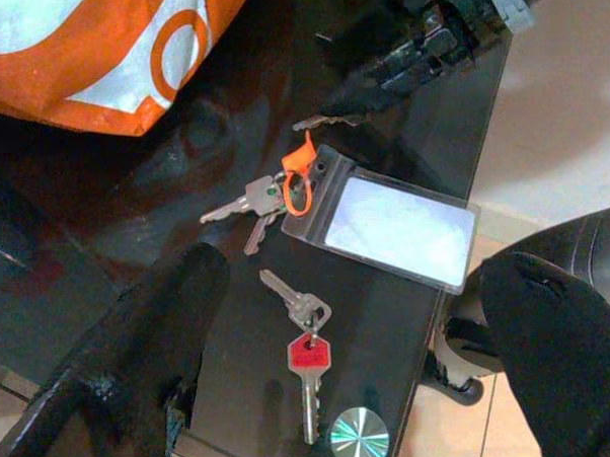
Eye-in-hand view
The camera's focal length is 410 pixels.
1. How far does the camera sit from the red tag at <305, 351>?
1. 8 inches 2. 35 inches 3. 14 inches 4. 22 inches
1. 8 inches
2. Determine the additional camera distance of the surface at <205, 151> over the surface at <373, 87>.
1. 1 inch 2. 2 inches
2. 2 inches
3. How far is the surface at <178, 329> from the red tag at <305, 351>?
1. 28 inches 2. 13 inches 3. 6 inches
3. 6 inches
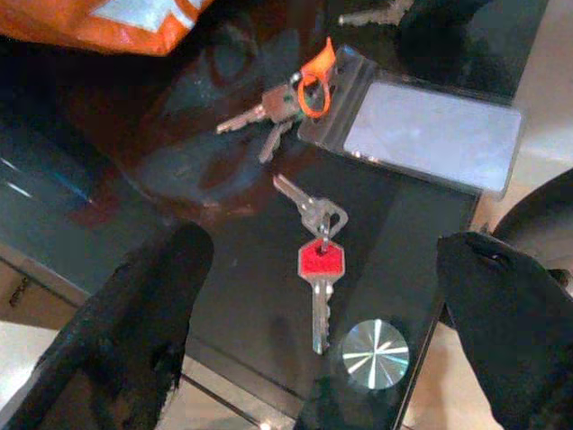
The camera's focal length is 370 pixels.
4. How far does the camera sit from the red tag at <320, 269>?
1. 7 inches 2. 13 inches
1. 7 inches
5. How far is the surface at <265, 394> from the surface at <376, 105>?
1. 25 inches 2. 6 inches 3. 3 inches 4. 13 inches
2. 6 inches
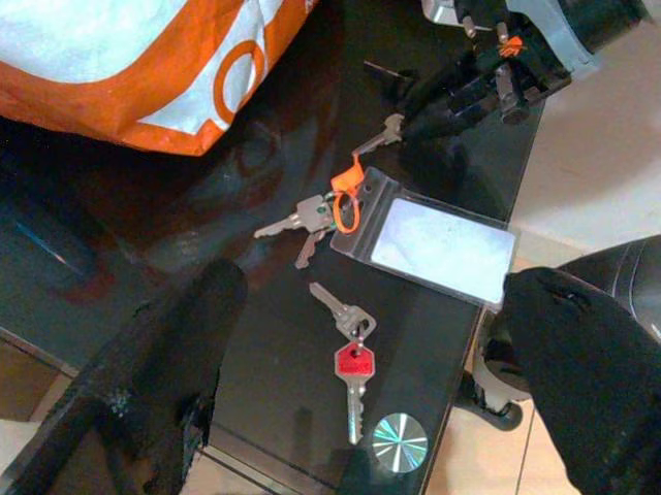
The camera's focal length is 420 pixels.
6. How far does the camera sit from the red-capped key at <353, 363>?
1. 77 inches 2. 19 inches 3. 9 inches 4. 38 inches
3. 9 inches
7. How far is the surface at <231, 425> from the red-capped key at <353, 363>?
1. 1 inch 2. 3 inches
2. 3 inches
